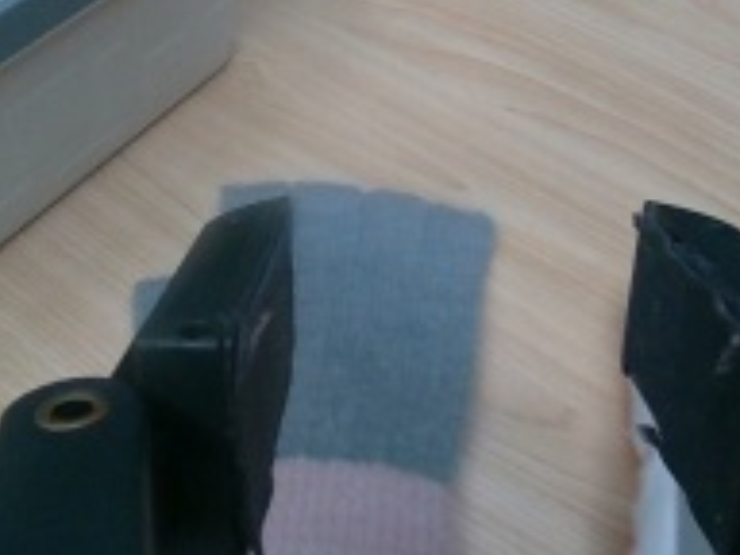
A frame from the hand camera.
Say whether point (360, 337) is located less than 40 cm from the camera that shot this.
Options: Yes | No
Yes
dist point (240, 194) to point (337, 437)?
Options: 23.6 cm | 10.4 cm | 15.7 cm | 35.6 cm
10.4 cm
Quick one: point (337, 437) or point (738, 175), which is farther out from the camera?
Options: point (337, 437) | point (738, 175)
point (738, 175)
